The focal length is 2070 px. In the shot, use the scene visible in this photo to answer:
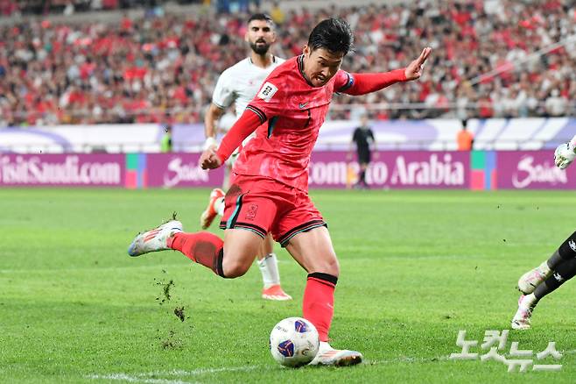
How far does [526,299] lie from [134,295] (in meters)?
5.05

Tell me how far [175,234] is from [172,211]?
26668 mm

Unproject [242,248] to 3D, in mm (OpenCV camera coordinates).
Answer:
(-283, 347, 12719)

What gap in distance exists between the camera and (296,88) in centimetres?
1266

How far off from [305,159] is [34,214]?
1130 inches

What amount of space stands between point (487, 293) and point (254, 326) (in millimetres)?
4464

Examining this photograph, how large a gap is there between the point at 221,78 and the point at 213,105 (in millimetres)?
431

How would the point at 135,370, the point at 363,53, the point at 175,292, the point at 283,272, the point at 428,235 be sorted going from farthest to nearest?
the point at 363,53, the point at 428,235, the point at 283,272, the point at 175,292, the point at 135,370

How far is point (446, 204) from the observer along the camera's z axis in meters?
45.2

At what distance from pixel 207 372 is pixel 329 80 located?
248 centimetres

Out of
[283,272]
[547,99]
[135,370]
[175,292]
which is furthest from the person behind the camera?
[547,99]

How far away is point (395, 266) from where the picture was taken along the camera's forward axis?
931 inches

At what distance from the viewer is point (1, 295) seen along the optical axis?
733 inches

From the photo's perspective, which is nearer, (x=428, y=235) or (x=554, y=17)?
(x=428, y=235)

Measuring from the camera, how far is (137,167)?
6744cm

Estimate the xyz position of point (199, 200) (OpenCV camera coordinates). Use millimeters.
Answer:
(-2156, 202, 50156)

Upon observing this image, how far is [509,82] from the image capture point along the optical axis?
2406 inches

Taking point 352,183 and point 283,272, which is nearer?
point 283,272

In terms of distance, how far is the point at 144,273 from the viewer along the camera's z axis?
22.5m

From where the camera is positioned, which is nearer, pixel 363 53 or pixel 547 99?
pixel 547 99

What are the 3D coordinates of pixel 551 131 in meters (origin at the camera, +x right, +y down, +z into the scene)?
(7.30, -1.68, 57.19)

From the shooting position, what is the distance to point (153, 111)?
7137 centimetres

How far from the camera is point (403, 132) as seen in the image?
203ft
